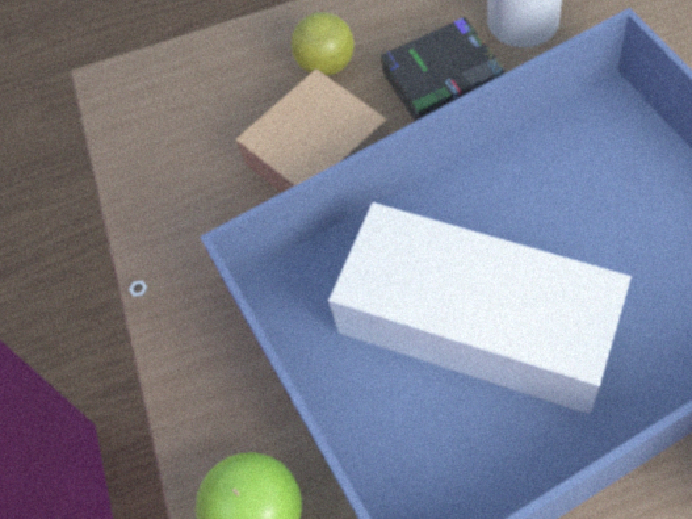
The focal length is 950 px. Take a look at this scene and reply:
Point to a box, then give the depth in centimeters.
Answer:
(440, 67), 83.0 centimeters

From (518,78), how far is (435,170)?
106 millimetres

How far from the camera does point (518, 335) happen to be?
665 mm

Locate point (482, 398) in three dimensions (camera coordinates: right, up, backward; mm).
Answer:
(102, -104, -711)

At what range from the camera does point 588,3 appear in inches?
34.66

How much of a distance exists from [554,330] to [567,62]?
24.9cm

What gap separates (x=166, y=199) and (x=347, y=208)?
0.165 metres

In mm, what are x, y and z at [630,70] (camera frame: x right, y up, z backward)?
(248, 165, -815)

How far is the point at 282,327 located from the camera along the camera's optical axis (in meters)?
0.759

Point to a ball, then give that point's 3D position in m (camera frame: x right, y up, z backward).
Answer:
(322, 44), at (-0.021, 0.189, -0.830)

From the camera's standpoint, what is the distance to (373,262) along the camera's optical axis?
707mm

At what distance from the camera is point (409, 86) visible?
0.825 metres

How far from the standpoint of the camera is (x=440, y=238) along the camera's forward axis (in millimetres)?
709

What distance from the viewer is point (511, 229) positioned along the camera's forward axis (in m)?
0.775

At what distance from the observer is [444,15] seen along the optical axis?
894 millimetres

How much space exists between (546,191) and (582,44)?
125 millimetres
